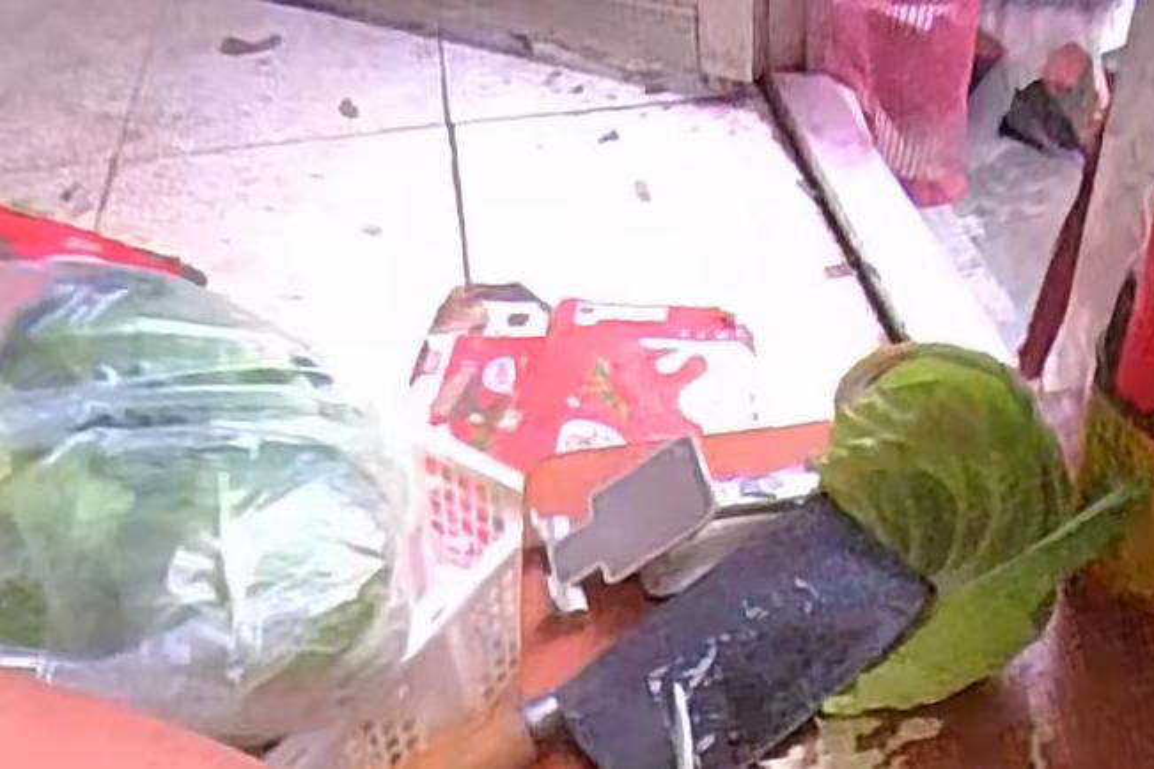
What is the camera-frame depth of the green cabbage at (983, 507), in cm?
55.2
